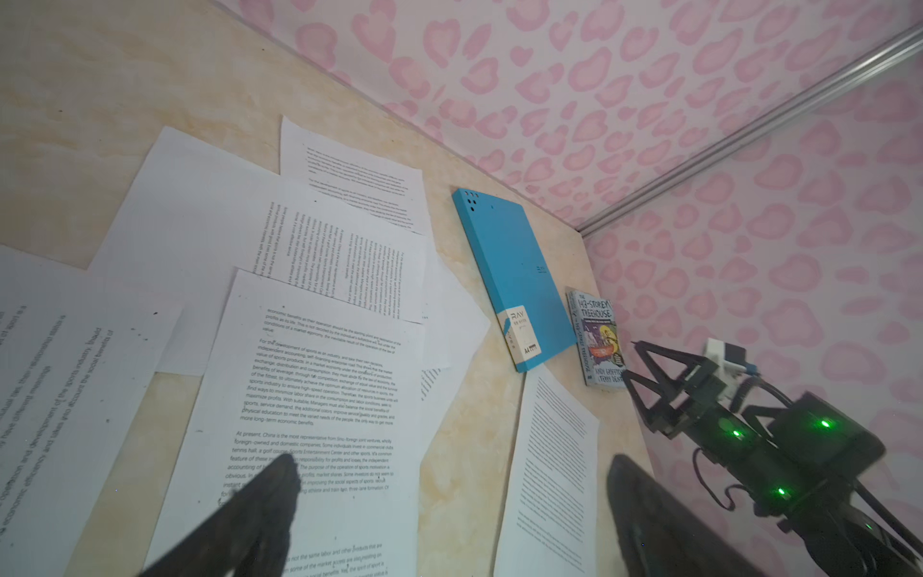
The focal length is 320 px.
Q: Which side of the image is free of the paper there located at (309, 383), right or left?
A: Right
Q: From the camera's view, which way should the gripper move to reach the paper there: left or right?
A: Left
